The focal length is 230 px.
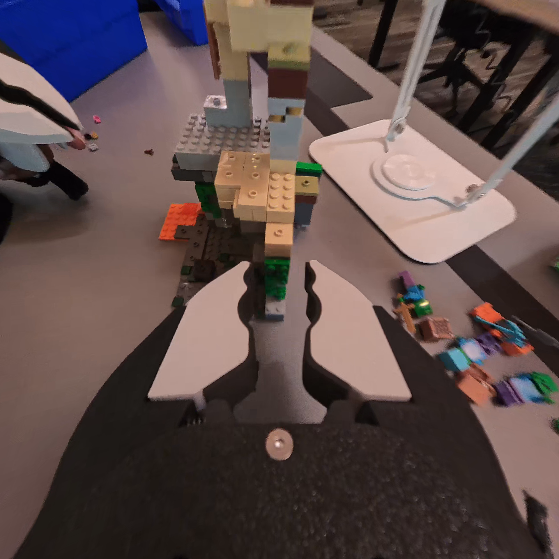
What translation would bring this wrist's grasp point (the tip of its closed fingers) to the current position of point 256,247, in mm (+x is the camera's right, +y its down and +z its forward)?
(-18, -17, 44)

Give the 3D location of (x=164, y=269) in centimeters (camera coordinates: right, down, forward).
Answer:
(-11.0, -1.0, 22.5)

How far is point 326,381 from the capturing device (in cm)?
6.8

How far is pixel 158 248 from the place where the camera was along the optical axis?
236mm

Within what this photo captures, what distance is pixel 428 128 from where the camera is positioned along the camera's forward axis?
0.355 metres

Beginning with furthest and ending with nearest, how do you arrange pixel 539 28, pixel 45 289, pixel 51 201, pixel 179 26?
pixel 539 28
pixel 179 26
pixel 51 201
pixel 45 289

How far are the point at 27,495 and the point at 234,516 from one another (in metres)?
0.202

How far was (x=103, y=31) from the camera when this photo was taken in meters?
0.366

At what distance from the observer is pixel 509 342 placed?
18.8 cm

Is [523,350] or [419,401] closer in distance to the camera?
[419,401]

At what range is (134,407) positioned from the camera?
6.0 centimetres

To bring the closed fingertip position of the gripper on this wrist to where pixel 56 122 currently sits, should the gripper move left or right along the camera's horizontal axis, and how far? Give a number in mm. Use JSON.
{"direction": "left", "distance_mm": 158}

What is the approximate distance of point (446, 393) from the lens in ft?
0.207

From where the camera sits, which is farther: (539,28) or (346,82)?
(539,28)

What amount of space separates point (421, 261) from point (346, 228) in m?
0.081

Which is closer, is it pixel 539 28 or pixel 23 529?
pixel 23 529

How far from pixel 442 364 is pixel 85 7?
0.626 m

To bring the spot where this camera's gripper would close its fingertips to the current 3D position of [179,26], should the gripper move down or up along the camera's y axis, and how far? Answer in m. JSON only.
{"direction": "up", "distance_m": 0.491}

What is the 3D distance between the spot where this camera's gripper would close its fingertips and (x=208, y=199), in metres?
0.108

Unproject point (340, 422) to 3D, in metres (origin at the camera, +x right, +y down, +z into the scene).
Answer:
(0.015, 0.034, 0.056)

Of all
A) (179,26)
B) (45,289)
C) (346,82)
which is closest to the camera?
(45,289)

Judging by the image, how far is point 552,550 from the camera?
0.459ft

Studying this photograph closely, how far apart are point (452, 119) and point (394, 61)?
3.215 ft

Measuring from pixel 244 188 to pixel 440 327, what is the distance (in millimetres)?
183

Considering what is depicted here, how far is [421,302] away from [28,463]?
30.4cm

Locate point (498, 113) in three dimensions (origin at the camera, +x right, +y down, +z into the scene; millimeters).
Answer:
(1605, -1214, 1720)

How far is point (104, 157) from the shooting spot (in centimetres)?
29.9
